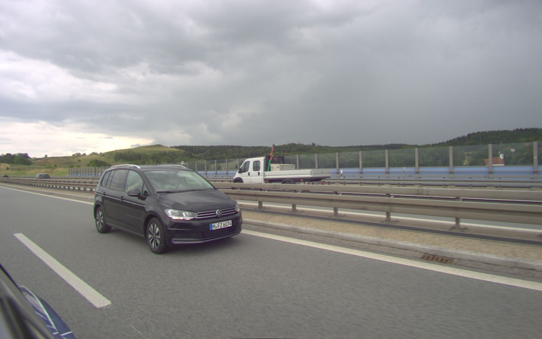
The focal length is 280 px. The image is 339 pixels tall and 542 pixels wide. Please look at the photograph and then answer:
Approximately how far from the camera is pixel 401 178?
62.6ft

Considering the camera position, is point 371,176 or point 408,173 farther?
point 408,173

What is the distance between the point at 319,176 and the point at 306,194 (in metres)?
6.41

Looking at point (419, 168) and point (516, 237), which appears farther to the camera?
point (419, 168)

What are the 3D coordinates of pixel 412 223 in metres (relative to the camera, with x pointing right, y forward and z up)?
(3.29, 6.37, -1.20)

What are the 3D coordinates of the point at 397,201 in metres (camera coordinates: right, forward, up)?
(2.78, 6.00, -0.69)

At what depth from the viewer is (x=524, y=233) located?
5317 mm

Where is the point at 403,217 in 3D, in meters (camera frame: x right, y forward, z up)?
(3.71, 7.66, -1.30)

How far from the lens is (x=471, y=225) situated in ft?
18.4

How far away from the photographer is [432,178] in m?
18.9

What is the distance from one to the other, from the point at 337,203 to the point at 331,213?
5.68 feet

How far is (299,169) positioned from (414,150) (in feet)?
31.1

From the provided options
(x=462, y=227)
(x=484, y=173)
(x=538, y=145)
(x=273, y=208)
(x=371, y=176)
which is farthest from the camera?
(x=484, y=173)

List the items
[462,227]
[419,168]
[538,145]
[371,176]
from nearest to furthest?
[462,227], [371,176], [538,145], [419,168]

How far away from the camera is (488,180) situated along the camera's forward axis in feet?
51.8

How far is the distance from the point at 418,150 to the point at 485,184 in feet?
14.5

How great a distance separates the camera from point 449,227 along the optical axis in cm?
583

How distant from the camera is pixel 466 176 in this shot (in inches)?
653

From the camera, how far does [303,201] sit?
297 inches

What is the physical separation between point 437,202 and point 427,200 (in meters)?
0.73

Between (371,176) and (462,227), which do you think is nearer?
(462,227)

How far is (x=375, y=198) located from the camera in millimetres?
6286

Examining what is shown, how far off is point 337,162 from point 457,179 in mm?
8348
